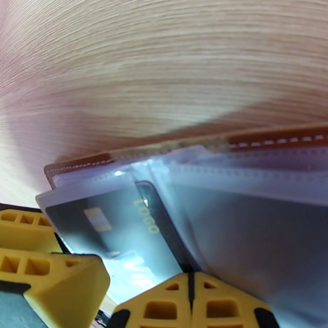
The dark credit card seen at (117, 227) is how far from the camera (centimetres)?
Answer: It's about 8.3 cm away.
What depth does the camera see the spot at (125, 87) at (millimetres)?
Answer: Maybe 65 mm.
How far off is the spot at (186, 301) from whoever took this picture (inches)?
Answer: Depth: 2.6 in.
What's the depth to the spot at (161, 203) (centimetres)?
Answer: Its depth is about 7.3 cm.
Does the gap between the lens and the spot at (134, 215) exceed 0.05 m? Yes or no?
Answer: Yes.
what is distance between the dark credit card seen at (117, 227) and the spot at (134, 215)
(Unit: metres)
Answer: They're about 0.011 m apart.
